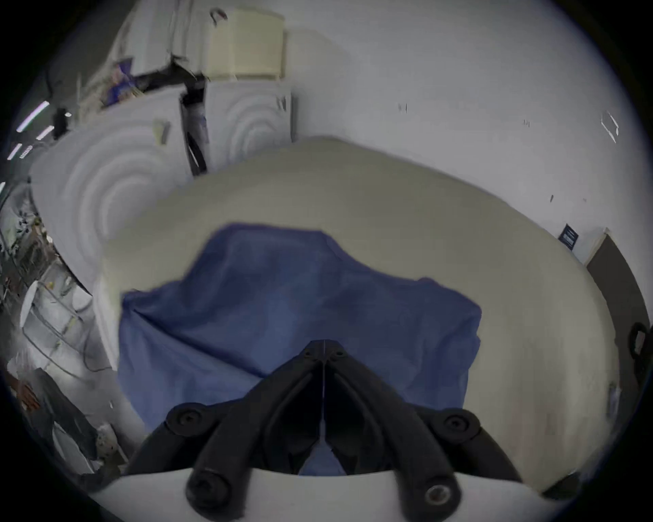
The camera is separated from point (464, 295) by 25 cm.
The camera is separated from point (349, 290) by 24 cm.
The camera is separated from point (319, 144) by 80 cm.
